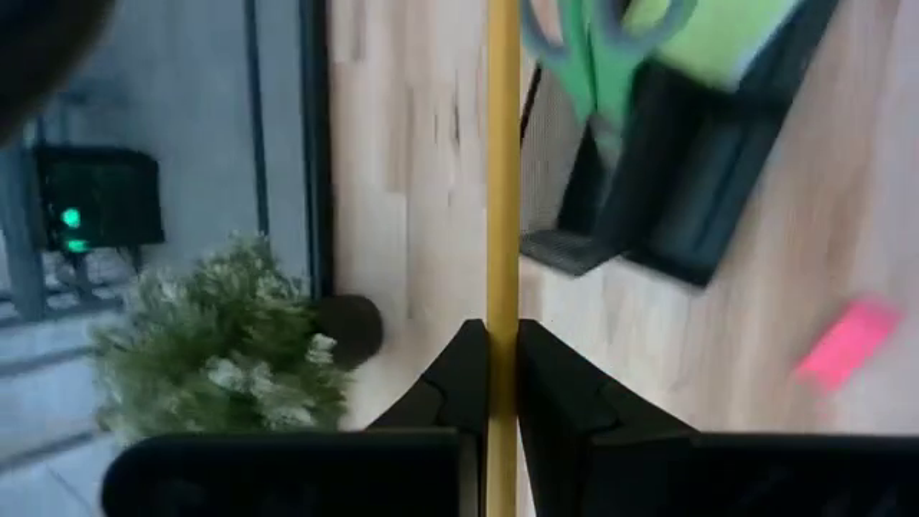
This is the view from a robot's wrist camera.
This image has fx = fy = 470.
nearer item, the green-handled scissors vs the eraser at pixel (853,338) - the green-handled scissors
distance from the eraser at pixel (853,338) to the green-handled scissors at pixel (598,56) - 20.3 centimeters
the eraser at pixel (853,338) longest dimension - 5.3 centimeters
